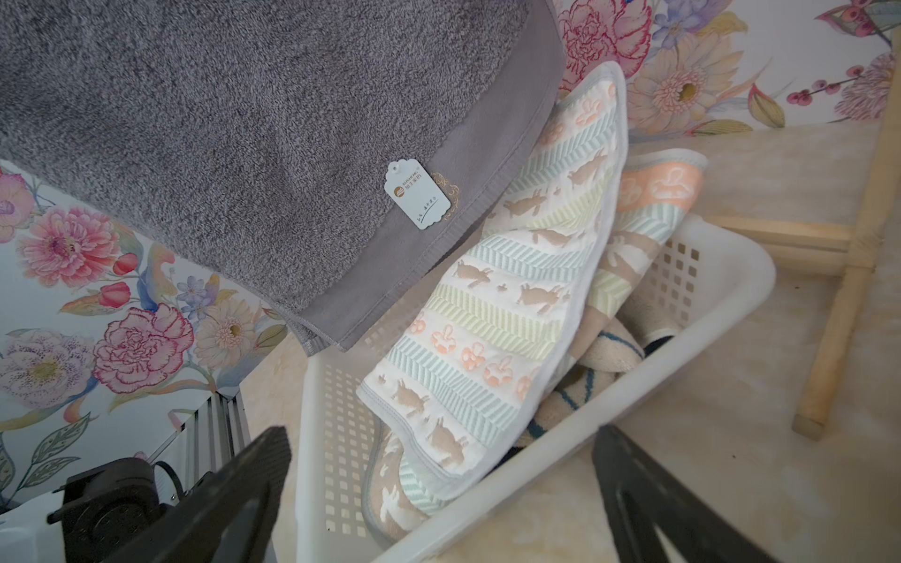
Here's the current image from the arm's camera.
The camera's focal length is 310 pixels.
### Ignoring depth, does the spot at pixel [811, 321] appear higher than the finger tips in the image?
Yes.

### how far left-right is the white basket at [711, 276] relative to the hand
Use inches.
Estimate: 7.2 inches to the right.

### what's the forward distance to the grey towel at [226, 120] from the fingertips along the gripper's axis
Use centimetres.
Something like 15.8 centimetres.

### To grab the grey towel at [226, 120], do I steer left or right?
Left, no doubt.

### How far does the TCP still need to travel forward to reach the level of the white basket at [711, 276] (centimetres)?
12.8 centimetres more.

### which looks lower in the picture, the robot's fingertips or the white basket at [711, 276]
In the picture, the robot's fingertips appear lower than the white basket at [711, 276].

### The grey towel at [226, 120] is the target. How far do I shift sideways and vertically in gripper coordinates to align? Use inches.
Move 5.5 inches to the left and 3.1 inches up.

